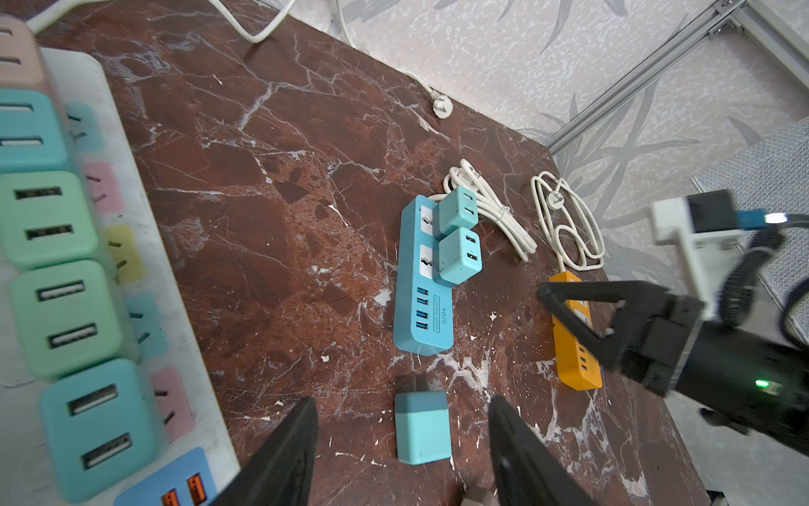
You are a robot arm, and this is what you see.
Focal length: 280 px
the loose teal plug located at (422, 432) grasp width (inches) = 1.8
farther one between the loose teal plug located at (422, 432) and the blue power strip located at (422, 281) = blue power strip
